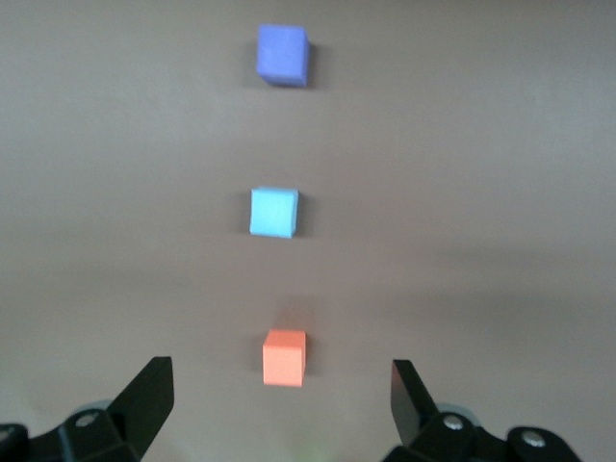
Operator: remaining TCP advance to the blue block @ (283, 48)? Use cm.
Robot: 34.7
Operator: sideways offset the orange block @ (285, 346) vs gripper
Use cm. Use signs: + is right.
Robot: -2.5
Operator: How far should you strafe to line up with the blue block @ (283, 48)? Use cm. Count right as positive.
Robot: -2.1
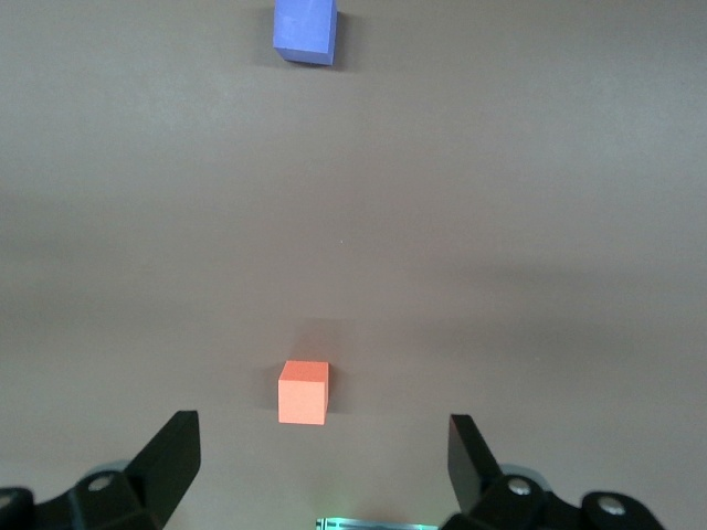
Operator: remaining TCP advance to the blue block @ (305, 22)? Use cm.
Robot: 31.5
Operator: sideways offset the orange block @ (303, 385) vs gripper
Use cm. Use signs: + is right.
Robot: -5.5
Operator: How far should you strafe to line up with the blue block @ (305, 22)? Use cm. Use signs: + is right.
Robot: -3.9
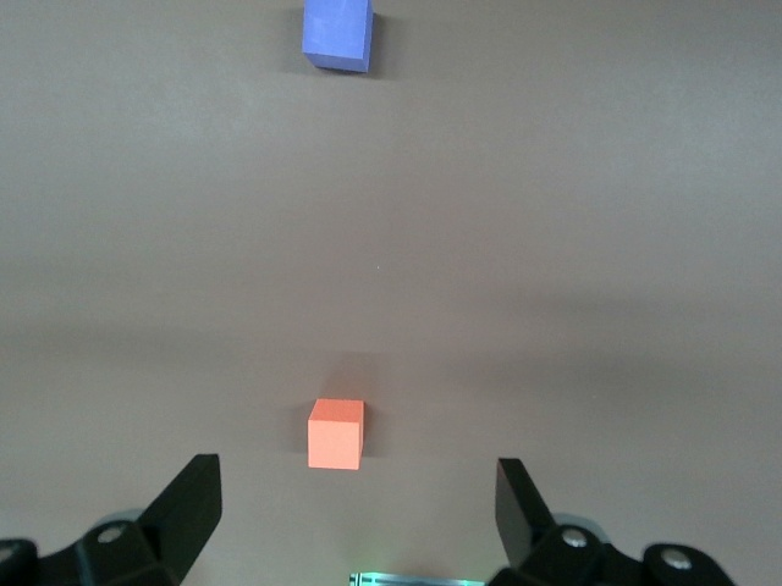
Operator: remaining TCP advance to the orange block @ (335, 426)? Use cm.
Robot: 38.2
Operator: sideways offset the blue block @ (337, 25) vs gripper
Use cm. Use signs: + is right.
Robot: -3.9
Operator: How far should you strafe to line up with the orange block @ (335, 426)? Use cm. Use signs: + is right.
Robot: -5.5
